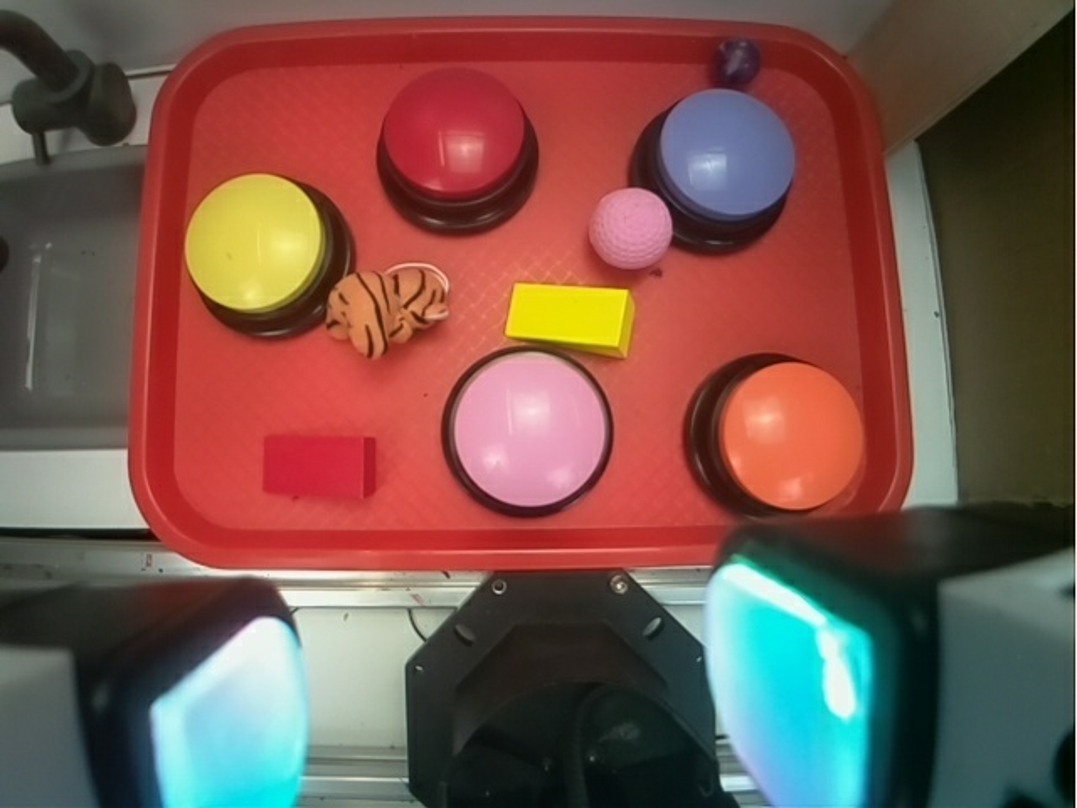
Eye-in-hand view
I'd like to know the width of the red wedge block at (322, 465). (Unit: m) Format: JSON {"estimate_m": 0.031}
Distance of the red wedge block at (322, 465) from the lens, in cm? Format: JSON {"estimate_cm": 27.5}
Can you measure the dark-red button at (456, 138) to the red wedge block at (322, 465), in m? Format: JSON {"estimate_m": 0.174}
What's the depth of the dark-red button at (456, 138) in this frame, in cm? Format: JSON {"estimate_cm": 26.8}
